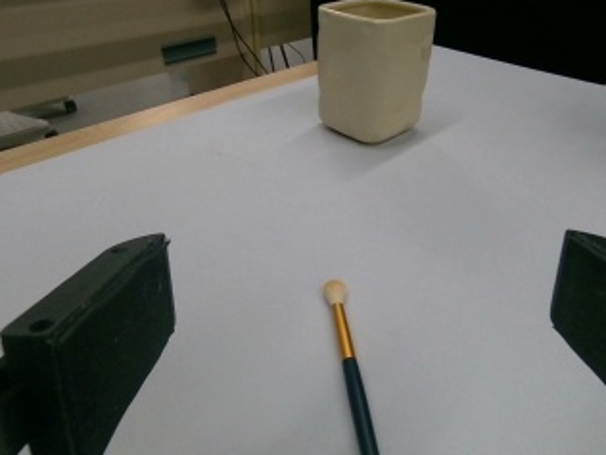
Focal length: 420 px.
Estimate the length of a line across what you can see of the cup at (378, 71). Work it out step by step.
Physical size ≈ 9.5 cm
Endpoints: (319, 71), (426, 71)
Size in pixels = 426 − 319 = 107 px
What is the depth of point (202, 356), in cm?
20.5
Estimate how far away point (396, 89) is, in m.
0.354
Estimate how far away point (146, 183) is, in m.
0.332
